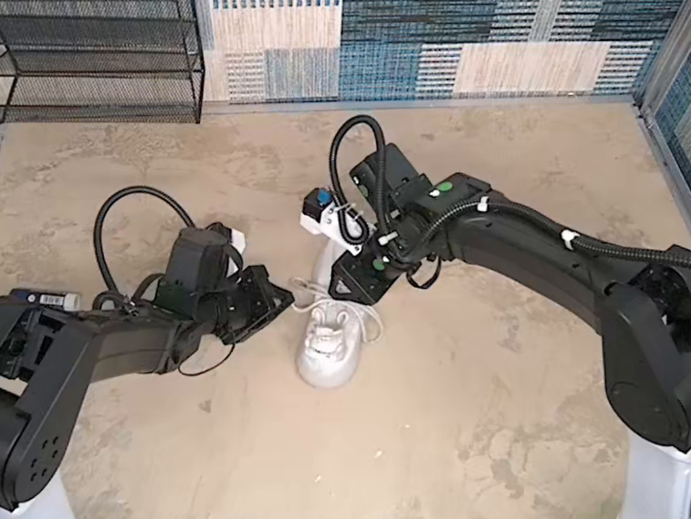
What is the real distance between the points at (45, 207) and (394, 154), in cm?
61.9
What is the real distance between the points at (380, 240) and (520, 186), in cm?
47.7
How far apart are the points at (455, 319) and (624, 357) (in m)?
0.450
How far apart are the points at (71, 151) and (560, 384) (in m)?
0.834
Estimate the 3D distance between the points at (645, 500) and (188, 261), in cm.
49.1
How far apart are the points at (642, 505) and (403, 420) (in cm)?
31.2
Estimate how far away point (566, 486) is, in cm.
83.1
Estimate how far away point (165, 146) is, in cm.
118.0
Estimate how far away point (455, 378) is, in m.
0.922
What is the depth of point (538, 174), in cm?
113.3
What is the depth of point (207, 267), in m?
0.781
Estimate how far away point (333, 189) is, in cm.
83.4
